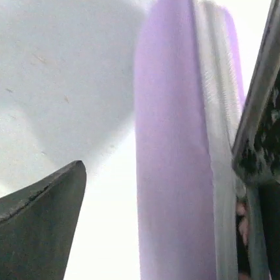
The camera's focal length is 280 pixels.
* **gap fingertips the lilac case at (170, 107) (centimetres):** 3
